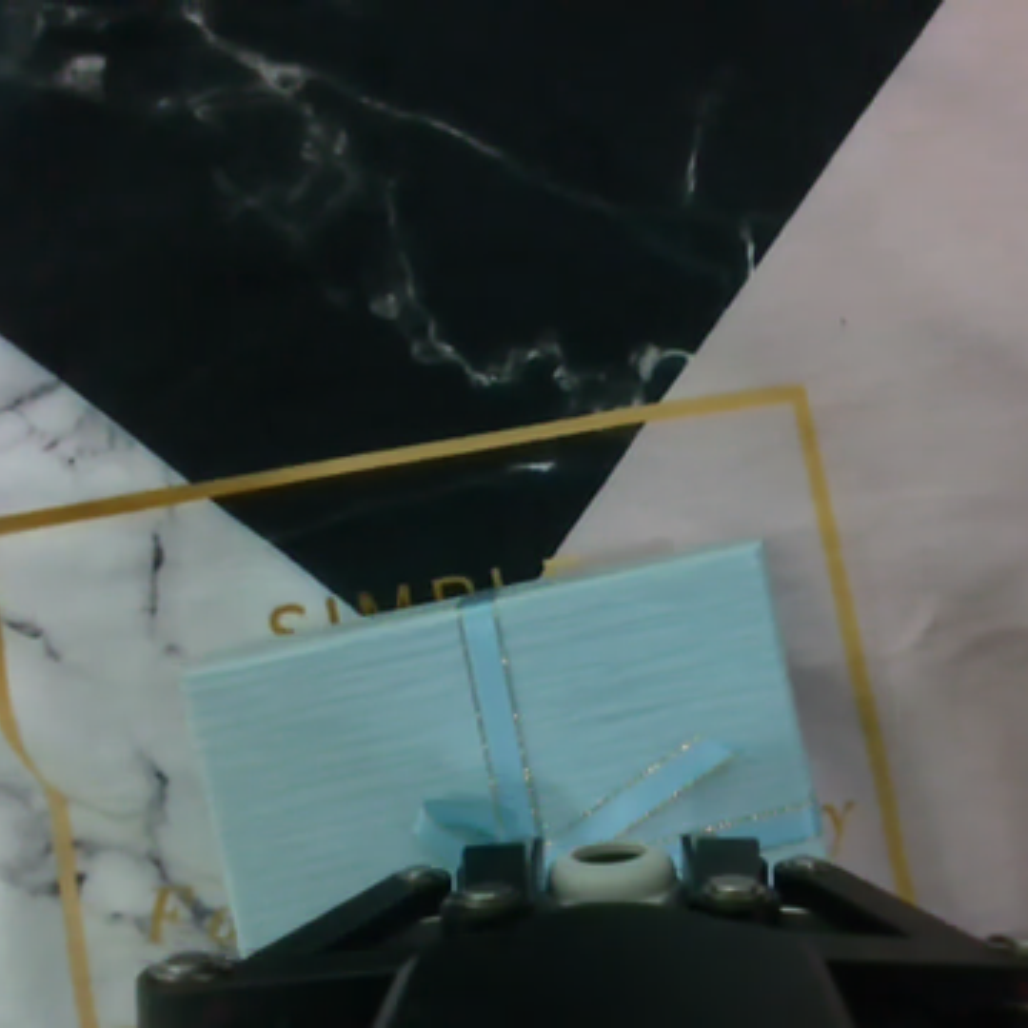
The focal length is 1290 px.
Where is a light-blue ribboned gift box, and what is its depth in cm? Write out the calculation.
Pixel: (558, 709)
Opposite edges: (211, 803), (789, 697)
Size in pixels = √((789 − 211)² + (803 − 697)²) = 588 px
Physical size ≈ 15.4 cm
Distance from the camera = focal length × physical size / size in pixels = 1290 × 15.4 / 588 = 33.8 cm
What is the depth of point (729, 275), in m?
0.399
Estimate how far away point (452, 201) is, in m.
0.394
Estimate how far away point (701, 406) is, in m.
0.400
